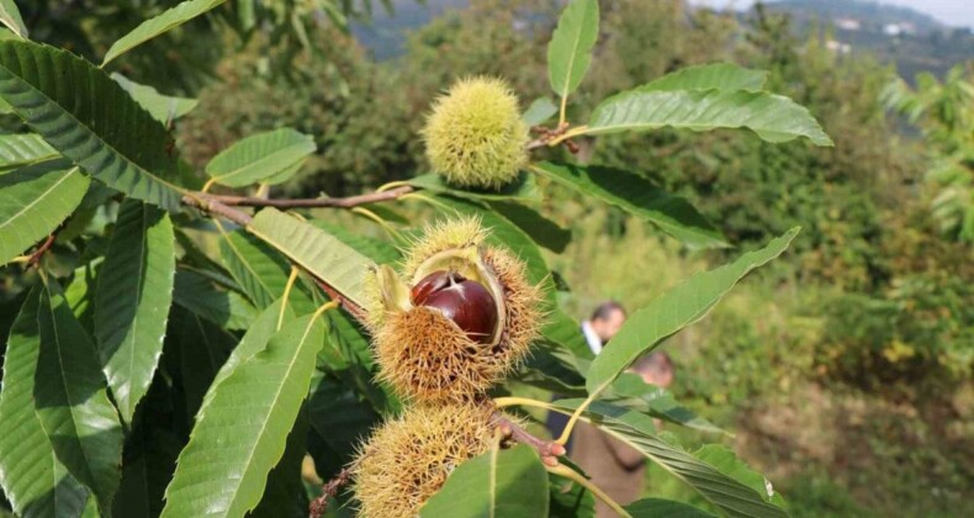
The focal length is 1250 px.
The object referred to as the brown chestnut nut is roughly 3.2 cm long.
The brown chestnut nut has a depth from the camera of 45.4 cm.
The real-world width of the open spiky husk is close to 6.2 cm.
